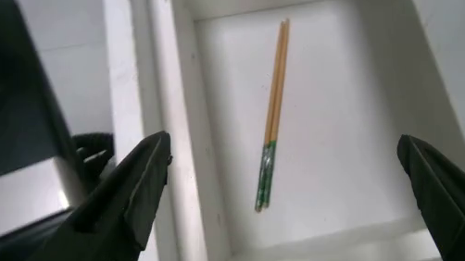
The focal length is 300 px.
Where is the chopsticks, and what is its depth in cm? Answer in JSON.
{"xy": [275, 114], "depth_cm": 35.4}
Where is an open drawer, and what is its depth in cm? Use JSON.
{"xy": [367, 169], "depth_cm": 33.5}
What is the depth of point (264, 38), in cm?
37.5
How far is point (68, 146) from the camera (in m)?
0.289
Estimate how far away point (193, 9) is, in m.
0.357
